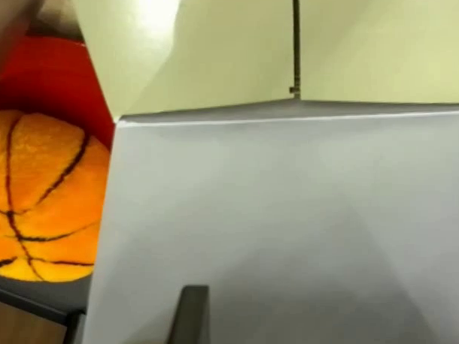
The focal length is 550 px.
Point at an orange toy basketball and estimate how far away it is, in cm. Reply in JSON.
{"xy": [23, 168], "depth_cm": 37.5}
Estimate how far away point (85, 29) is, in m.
0.198
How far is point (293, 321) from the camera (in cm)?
18.6
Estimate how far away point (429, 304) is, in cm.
18.7
